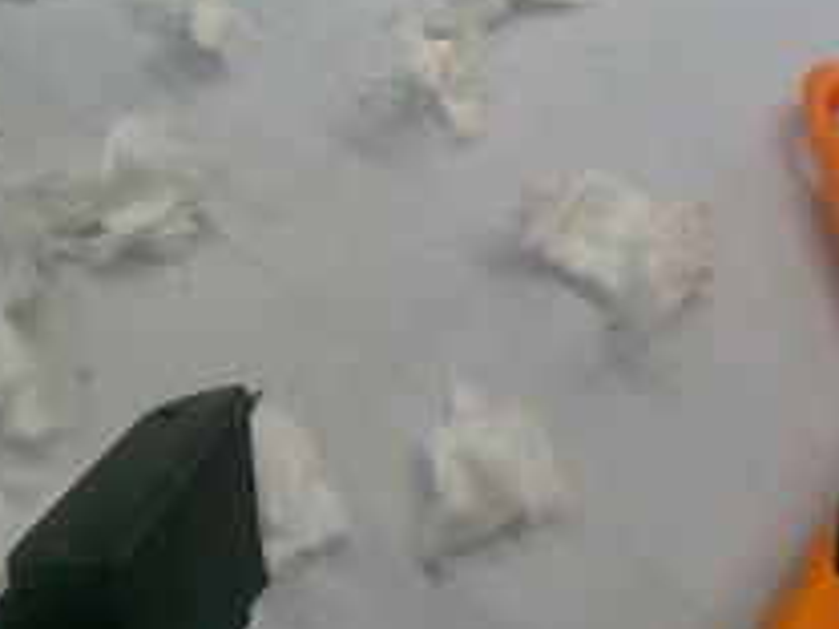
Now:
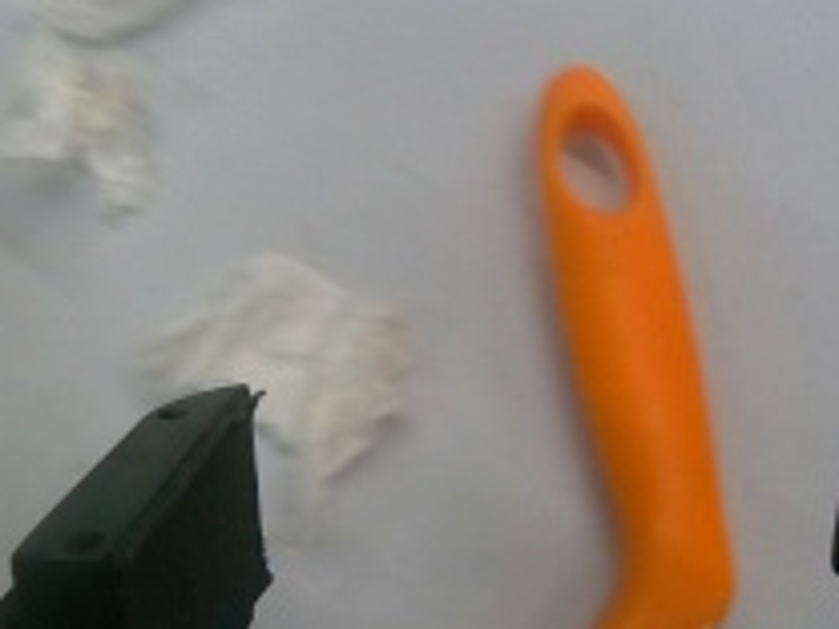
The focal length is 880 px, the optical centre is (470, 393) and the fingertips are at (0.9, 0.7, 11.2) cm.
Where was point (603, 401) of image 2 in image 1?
out of view
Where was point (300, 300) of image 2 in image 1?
[616, 200]
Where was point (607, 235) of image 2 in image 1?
out of view
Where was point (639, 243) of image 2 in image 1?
out of view
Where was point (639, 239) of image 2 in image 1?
out of view
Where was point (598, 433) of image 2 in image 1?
out of view
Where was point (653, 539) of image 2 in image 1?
out of view
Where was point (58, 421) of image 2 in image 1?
[411, 272]
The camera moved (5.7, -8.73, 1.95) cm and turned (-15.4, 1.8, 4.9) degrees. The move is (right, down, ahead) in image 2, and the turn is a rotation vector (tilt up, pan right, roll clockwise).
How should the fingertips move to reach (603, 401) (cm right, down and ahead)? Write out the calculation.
In image 1: out of view, so can't triangulate
Depth by eye ≈ 16.5 cm
Right of the camera = (x - centre x) × depth / focal length = (603 - 470) × 16.5 / 880 = 2.5 cm
Down from the camera = (y - centre y) × depth / focal length = (401 - 393) × 16.5 / 880 = 0.1 cm
From the fingertips = (right, down, depth) - fingertips = (2.5, 0.1, 16.5) - (0.9, 0.7, 11.2) = (1.6, -0.6, 5.3) cm
Would the fingertips close on that exact spot? no
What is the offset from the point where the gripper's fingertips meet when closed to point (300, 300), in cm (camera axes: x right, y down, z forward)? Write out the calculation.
In image 1: (616, 200)
Lens distortion: small
Corrected for the turn = (616, 200) rotated by (15.4, -1.8, -4.9) degrees = (572, -81)
Shift in y = -81 - 300 = -381 px
Pixels from centre = -81 - 393 = -474 px
Depth = (focal length × move down - pixels from centre × move ahead) / shift = (880 × (-8.73) - (-474) × 1.95) / (-381) = (-7682.4 - (-924.3)) / (-381) = -6758.1 / (-381) = 17.7 cm
Right of the camera = (x - centre x) × depth / focal length = (300 - 470) × 17.7 / 880 = -3.4 cm
Down from the camera = (y - centre y) × depth / focal length = (300 - 393) × 17.7 / 880 = -1.9 cm
From the fingertips = (right, down, depth) - fingertips = (-3.4, -1.9, 17.7) - (0.9, 0.7, 11.2) = (-4.3, -2.6, 6.5) cm
Would the fingertips close on that exact spot? no
